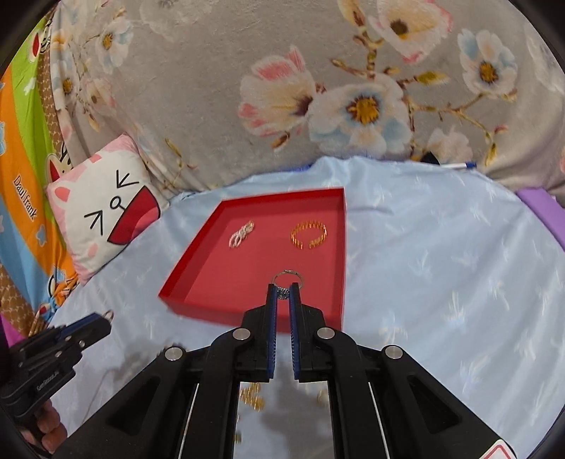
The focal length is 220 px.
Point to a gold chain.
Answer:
(251, 396)

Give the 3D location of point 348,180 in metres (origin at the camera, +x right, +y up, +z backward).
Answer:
(0.126, 0.111, -0.407)

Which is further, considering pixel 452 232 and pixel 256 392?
pixel 452 232

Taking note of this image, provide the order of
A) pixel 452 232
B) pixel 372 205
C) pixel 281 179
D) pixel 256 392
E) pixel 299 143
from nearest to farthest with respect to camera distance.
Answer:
pixel 256 392
pixel 452 232
pixel 372 205
pixel 299 143
pixel 281 179

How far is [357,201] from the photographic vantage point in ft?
1.227

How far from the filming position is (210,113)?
0.420m

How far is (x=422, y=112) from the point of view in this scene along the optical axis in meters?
0.327

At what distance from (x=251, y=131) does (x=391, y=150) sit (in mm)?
319

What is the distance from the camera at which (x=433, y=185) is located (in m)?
0.329

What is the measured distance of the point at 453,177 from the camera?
322mm

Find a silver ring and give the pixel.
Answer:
(288, 276)

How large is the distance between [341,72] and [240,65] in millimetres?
195

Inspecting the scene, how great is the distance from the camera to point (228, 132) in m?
0.460

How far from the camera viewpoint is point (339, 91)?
1.129 ft

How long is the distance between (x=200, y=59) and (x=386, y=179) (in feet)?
1.493

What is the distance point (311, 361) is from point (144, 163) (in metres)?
0.760

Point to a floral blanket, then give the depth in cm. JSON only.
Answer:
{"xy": [318, 88], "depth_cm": 34.9}

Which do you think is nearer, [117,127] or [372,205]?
[372,205]

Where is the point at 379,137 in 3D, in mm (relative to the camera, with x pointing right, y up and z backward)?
(206, 217, -405)

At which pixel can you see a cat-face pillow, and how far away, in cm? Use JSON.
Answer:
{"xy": [106, 219], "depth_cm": 43.9}

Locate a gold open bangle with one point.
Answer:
(309, 236)

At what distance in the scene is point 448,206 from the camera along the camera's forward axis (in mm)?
295

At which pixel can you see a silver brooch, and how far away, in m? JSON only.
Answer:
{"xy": [242, 234], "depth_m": 0.390}
